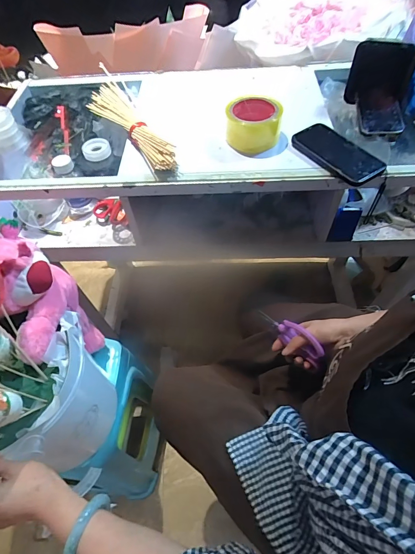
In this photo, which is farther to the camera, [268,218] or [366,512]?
[268,218]

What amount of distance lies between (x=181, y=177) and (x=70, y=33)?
2.061 ft

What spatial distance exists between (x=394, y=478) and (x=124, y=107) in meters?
0.709

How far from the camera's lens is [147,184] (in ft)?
1.847

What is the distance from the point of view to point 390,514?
7.20 inches

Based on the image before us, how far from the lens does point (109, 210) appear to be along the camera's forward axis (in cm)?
74.7

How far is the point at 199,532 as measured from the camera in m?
0.895

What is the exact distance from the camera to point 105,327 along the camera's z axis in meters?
1.131

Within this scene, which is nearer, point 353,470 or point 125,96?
point 353,470

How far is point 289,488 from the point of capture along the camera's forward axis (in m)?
0.443

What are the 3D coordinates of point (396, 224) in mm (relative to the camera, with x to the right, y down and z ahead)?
(399, -111, 687)

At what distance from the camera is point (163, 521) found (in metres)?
0.895

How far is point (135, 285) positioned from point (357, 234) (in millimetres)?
881

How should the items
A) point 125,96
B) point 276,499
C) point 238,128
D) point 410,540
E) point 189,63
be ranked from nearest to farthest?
point 410,540 → point 276,499 → point 238,128 → point 125,96 → point 189,63

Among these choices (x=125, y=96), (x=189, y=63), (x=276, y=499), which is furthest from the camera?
(x=189, y=63)

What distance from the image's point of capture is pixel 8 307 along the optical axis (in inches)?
18.59

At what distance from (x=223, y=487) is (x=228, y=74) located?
2.785 ft

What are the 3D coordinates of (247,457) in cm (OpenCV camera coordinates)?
(6.1, 27.5, 49.4)

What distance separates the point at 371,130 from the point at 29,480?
0.741 m

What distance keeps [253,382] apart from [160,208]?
0.419 meters

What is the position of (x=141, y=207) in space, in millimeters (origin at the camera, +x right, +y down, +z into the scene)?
(-141, -147, 691)

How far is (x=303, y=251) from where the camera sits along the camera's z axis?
0.701 meters
